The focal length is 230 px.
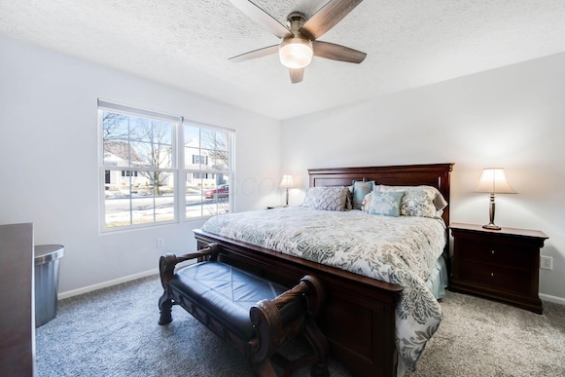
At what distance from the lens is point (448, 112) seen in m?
2.88

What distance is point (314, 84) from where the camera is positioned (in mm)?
3031

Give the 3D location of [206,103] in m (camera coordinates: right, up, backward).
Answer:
(-1.14, 1.28, -3.52)

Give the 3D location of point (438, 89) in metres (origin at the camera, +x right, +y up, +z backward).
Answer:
(2.00, 1.28, -2.94)

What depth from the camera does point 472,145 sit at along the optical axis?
8.98 feet

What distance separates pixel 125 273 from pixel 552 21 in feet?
15.6

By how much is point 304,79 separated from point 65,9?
7.32ft

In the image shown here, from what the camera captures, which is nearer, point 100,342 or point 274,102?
point 100,342

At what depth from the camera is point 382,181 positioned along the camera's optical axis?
3.35m

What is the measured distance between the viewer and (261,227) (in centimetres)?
205

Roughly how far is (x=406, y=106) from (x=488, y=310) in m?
2.51

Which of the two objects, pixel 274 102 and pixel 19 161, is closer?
pixel 19 161

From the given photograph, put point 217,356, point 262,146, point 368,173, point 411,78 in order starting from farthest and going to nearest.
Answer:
point 262,146 → point 368,173 → point 411,78 → point 217,356

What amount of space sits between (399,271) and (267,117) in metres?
3.85

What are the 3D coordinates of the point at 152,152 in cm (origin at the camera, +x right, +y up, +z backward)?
(-172, 48, -309)

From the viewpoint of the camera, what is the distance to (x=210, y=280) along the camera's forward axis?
1.74 metres

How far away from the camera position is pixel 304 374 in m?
1.47

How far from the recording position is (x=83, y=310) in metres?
2.18

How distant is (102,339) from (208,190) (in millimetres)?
2216

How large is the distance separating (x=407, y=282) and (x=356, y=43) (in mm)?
2027

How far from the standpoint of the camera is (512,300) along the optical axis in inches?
87.2

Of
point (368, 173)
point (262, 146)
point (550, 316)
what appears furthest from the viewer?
point (262, 146)

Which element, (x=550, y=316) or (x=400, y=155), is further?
(x=400, y=155)
